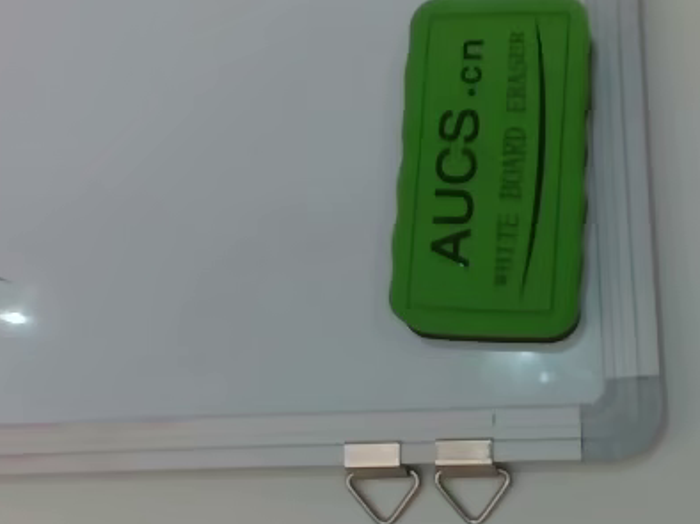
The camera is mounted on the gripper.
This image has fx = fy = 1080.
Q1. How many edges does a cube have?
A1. Twelve edges

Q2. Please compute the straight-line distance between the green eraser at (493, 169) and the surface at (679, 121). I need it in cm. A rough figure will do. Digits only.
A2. 7

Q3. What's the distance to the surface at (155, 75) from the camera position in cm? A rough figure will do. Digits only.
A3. 40

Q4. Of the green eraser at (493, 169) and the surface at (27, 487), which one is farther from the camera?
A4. surface at (27, 487)

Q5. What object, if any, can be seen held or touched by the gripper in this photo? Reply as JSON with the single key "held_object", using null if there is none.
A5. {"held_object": null}

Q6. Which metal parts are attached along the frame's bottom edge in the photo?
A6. Two triangular metal hanging rings

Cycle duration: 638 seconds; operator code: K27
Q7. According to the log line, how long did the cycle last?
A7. The cycle lasted 638 seconds.

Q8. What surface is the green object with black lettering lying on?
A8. A framed whiteboard

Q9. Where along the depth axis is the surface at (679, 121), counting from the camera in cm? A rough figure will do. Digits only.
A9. 35

